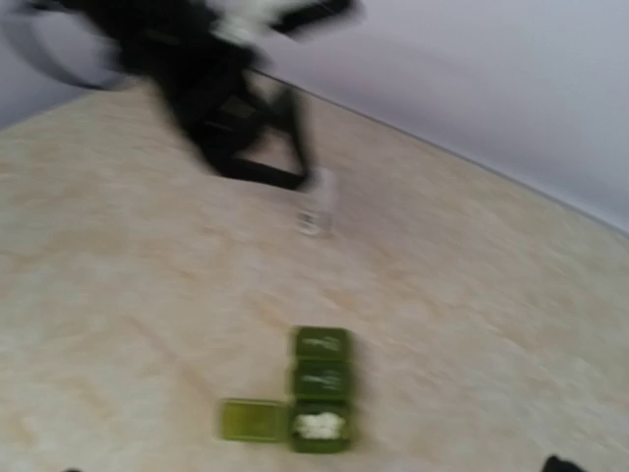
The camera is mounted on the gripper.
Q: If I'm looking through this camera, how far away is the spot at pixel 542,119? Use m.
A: 0.53 m
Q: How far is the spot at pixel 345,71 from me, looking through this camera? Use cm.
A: 69 cm
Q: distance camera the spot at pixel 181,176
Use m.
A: 0.53 m
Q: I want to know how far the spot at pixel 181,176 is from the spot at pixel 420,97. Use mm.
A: 321 mm
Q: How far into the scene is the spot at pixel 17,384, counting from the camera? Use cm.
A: 32 cm
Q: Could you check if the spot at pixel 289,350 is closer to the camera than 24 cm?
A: no
